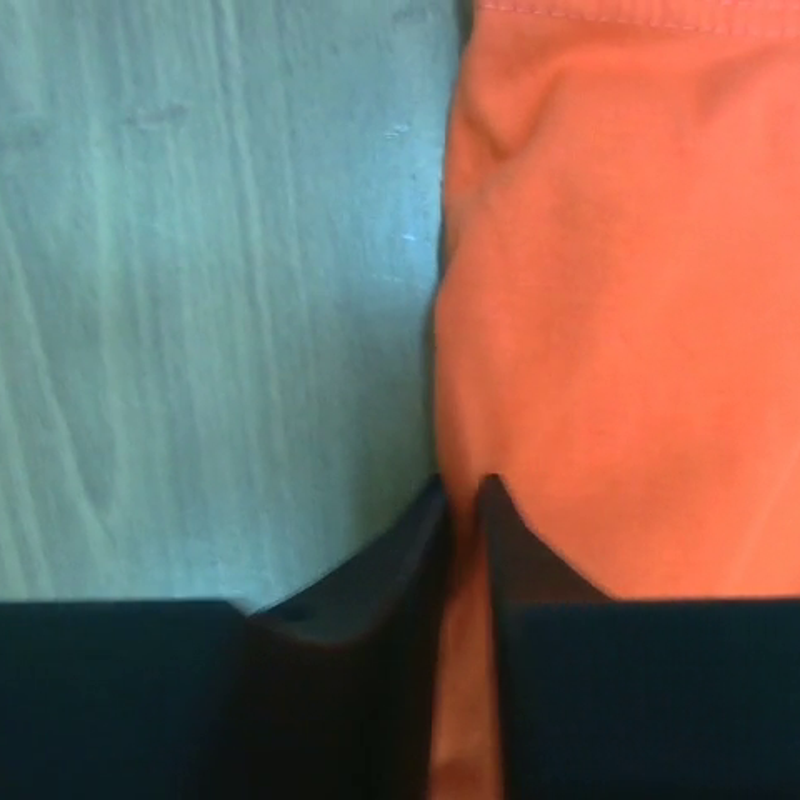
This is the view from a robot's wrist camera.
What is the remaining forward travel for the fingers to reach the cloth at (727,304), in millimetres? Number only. 29
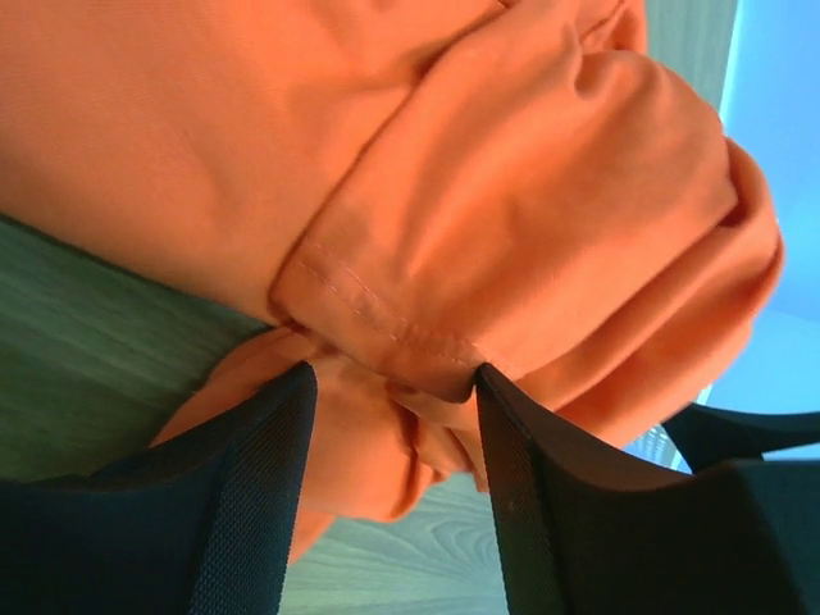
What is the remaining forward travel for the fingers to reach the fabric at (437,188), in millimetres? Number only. 29
